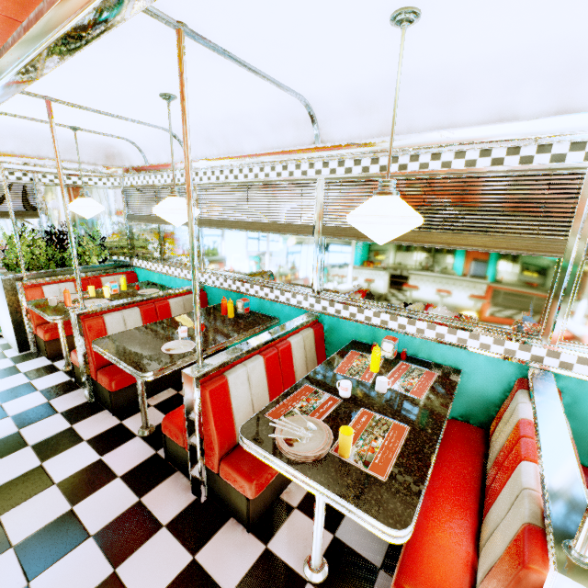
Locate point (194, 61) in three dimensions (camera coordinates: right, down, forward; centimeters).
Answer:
(-66, -153, 193)

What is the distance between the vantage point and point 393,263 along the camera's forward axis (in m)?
2.73

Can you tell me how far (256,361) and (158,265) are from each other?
343cm

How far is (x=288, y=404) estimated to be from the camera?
2.00 metres

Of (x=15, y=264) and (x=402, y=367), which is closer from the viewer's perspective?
(x=402, y=367)

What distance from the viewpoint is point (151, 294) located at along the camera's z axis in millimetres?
3824

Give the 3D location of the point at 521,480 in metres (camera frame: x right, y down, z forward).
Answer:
(1.09, 0.89, 1.40)

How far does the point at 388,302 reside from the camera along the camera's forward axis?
9.32ft

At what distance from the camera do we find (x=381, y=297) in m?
2.87

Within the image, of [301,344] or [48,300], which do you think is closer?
[301,344]

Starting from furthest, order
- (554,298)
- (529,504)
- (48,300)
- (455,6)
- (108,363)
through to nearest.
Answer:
1. (48,300)
2. (108,363)
3. (554,298)
4. (455,6)
5. (529,504)

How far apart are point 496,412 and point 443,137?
2.25 meters

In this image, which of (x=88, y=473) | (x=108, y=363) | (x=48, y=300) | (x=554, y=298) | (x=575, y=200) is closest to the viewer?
(x=575, y=200)

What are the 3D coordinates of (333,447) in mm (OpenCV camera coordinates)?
(219, 862, 1647)

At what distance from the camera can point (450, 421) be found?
258 cm

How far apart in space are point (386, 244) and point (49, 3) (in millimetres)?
2686

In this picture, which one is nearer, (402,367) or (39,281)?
(402,367)

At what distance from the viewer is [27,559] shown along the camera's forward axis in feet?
6.12

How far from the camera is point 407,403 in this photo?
2055 mm

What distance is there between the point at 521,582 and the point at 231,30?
2777mm

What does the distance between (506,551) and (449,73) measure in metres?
2.62

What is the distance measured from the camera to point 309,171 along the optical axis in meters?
3.00

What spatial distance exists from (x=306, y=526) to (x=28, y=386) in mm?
3753
